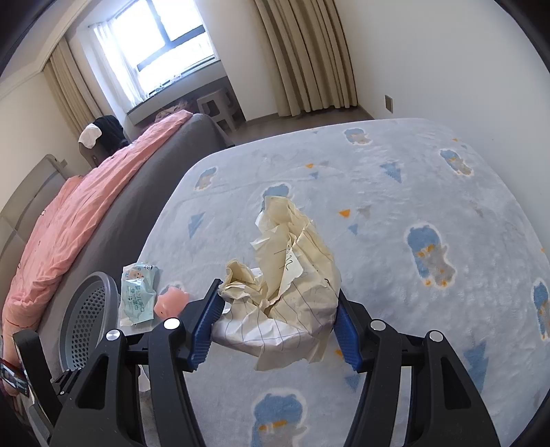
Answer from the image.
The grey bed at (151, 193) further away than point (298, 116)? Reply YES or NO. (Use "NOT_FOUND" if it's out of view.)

NO

